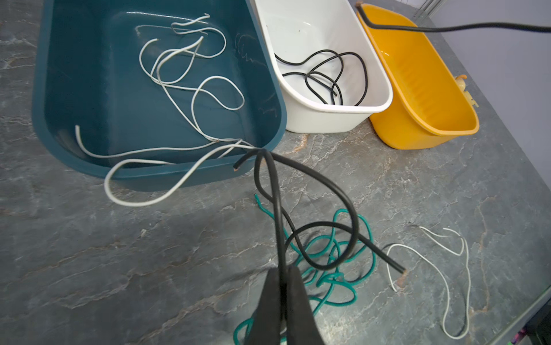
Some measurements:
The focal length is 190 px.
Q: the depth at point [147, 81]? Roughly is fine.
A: about 21cm
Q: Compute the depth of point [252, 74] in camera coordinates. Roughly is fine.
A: about 22cm
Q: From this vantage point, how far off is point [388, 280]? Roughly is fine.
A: about 22cm
